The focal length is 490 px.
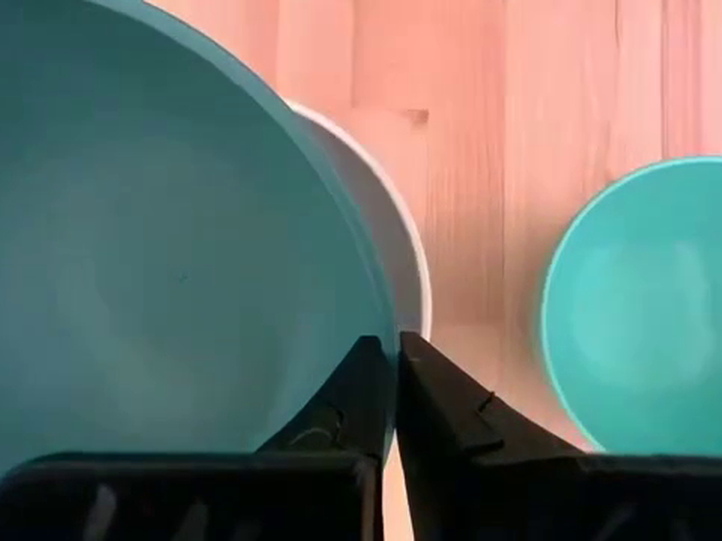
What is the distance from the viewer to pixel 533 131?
31.6 cm

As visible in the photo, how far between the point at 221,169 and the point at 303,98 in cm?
21.0

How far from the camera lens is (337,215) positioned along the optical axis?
11.7 centimetres

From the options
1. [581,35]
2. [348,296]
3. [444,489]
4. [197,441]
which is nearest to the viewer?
[444,489]

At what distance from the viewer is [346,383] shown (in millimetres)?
79

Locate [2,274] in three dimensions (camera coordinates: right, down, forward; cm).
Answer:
(-10.5, 0.1, 13.7)

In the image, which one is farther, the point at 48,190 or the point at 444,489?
the point at 48,190

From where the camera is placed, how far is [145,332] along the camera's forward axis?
0.469 ft

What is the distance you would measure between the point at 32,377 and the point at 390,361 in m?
0.117

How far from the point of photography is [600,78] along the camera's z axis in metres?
0.318

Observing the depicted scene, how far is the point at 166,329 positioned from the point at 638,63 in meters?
0.331

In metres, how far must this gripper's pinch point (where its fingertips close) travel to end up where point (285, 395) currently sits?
0.042

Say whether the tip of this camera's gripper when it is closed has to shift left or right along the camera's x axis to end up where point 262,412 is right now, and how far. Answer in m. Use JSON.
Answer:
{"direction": "left", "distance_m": 0.034}

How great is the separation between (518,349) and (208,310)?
0.220 meters

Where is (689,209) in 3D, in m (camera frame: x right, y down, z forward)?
(0.178, -0.033, 0.271)

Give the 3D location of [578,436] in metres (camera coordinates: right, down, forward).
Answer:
(0.132, 0.101, 0.299)

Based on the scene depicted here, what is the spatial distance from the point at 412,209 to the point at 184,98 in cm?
20.8

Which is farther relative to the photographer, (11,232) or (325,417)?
(11,232)

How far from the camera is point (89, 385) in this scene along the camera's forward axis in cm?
14.3

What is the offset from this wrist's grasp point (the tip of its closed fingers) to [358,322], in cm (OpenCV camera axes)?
(-0.6, -0.7, 1.3)

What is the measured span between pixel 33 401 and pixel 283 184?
10.3 cm

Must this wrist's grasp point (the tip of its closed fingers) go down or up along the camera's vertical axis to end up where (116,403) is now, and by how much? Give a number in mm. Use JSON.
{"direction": "down", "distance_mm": 20}

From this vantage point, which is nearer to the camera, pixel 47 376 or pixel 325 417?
pixel 325 417

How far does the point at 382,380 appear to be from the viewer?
0.085 m

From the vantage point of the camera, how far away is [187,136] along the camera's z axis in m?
0.122

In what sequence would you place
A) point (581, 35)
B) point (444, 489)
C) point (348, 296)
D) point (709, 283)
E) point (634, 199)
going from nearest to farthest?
1. point (444, 489)
2. point (348, 296)
3. point (634, 199)
4. point (709, 283)
5. point (581, 35)

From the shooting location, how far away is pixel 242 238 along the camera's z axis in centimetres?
13.1
